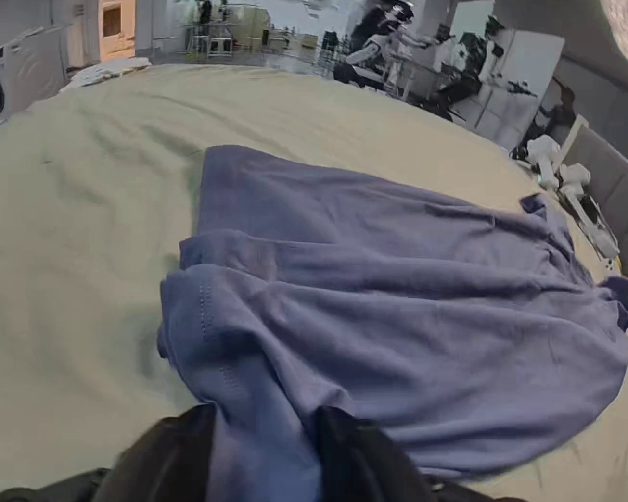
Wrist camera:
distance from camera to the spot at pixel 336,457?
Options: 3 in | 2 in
3 in
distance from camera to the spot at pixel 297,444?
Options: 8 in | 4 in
4 in
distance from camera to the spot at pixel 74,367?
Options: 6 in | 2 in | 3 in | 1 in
3 in
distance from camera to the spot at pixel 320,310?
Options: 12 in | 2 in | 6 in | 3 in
6 in
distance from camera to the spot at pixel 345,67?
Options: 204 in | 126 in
126 in
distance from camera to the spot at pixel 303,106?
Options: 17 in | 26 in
17 in
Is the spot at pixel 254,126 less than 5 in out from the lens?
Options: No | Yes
No
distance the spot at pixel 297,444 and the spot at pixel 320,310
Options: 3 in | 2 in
3 in
